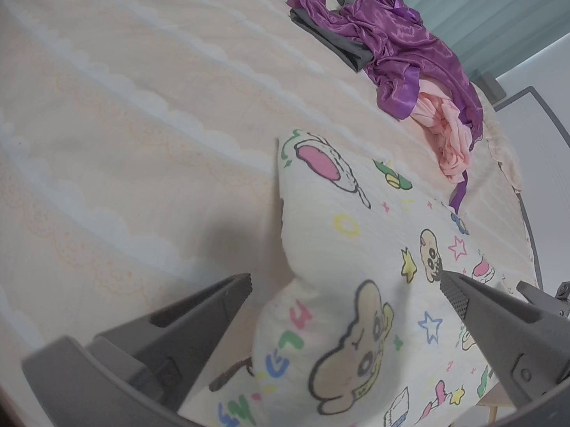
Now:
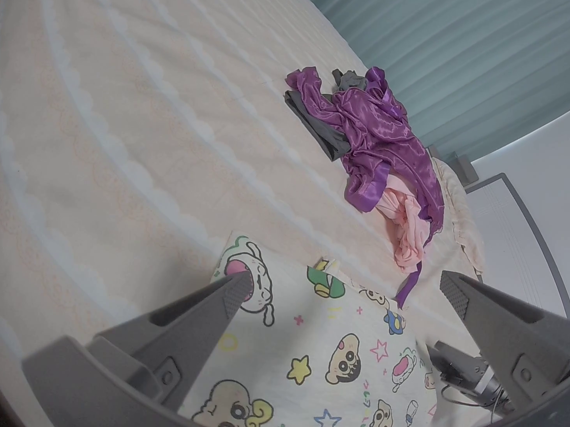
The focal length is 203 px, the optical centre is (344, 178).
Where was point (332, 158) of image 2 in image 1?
[356, 69]
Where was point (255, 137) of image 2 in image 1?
[270, 52]
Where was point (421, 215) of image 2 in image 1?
[461, 119]
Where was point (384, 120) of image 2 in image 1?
[402, 24]
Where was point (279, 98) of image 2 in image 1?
[284, 17]
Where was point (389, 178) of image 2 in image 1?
[421, 82]
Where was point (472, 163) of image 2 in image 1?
[497, 79]
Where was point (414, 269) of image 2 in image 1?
[461, 179]
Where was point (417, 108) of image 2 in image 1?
[429, 26]
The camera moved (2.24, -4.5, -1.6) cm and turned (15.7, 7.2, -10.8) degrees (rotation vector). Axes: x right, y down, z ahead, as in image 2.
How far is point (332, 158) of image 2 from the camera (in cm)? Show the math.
In image 1: (356, 69)
Lens distortion: too large to triangulate
Estimated depth ≈ 32.3 cm
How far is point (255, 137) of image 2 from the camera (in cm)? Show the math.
In image 1: (270, 52)
Lens distortion: too large to triangulate
Estimated depth ≈ 21.8 cm
